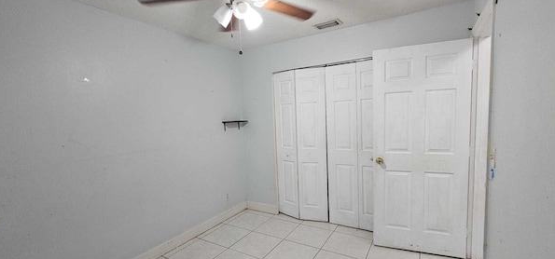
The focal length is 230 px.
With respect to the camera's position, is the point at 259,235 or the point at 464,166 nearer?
the point at 464,166

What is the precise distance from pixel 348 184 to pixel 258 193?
1.45 meters

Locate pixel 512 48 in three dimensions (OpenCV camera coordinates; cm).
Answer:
(117, -40, 116)

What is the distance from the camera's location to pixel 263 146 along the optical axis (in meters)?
3.59

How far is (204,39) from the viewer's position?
3.03 metres

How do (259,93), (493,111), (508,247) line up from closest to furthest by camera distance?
(508,247), (493,111), (259,93)

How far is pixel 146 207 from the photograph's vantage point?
2405 millimetres

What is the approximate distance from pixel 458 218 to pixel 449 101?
3.78ft

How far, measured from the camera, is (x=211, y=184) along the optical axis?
315cm

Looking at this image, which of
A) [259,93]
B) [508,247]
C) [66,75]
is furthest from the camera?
[259,93]

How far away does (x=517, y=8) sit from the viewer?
43.7 inches

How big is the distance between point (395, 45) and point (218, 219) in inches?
127

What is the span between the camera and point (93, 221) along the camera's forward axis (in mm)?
1997

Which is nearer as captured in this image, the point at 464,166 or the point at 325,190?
the point at 464,166

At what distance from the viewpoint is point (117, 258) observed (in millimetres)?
2131

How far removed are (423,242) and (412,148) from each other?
981 millimetres

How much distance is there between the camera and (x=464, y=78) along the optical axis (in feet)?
7.04

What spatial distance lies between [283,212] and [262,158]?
90cm

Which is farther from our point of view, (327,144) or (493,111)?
(327,144)

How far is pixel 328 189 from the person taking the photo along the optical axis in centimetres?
314

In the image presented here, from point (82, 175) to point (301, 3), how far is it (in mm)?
2514

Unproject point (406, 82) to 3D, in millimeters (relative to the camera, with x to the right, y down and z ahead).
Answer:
(1316, -481, 2340)

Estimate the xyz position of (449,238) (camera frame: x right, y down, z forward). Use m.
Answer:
(1.71, 1.08, 2.27)
